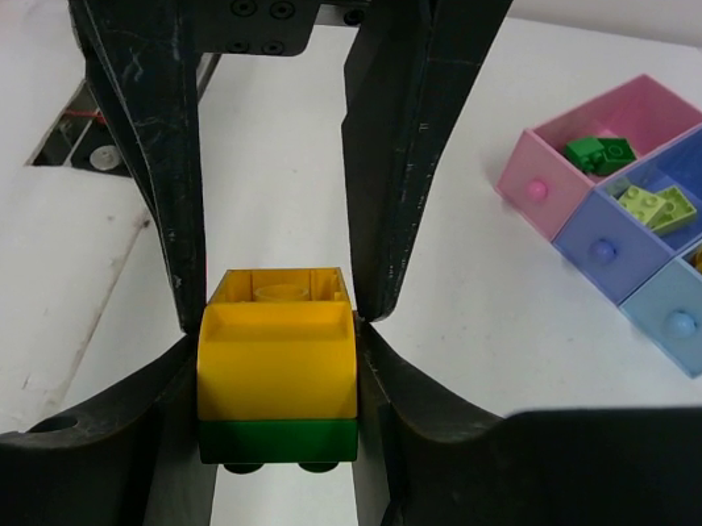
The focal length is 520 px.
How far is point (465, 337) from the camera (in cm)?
40.5
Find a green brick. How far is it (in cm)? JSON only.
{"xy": [228, 441], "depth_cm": 10.5}
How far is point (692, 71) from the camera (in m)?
0.616
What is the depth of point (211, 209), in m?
0.464
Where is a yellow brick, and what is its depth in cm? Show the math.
Position in the image: (278, 338)
Endpoints: (199, 346), (353, 343)
Apparent span = √((353 - 199)² + (346 - 343)²) = 154 px
Physical span ≈ 3.1 cm
Distance = focal length × physical span / apparent span = 520 × 3.1 / 154 = 10.5 cm
